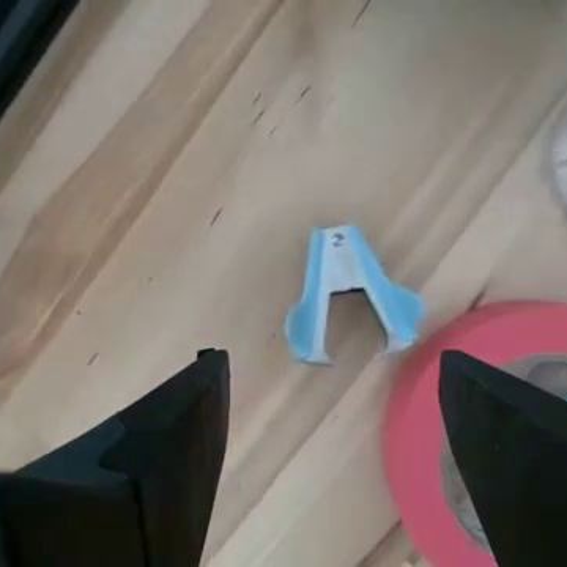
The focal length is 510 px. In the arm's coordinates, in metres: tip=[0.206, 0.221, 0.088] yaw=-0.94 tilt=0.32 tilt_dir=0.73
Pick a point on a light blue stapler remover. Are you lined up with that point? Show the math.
Light blue stapler remover: at (339, 263)
Where the gripper would land: (328, 335)
Gap right in the image ≈ 0.005 m
Gap up in the image ≈ 0.026 m
Image right, in the arm's axes = (cos(yaw), sin(yaw)) = (cos(-0.94), sin(-0.94)) = (0.590, -0.808)
Image up, in the arm's axes = (-sin(yaw), cos(yaw)) = (0.808, 0.590)
Move = gap right * image right + gap up * image up = 0.005 * (0.590, -0.808) + 0.026 * (0.808, 0.590) = (0.024, 0.011) m
Goal = tip + move = (0.206, 0.221) + (0.024, 0.011) = (0.230, 0.232) m
Length of the move = sqrt(0.024^2 + 0.011^2) = 0.026 m
Lined up (within 0.02 m)? 0.026 >= 0.02, so no
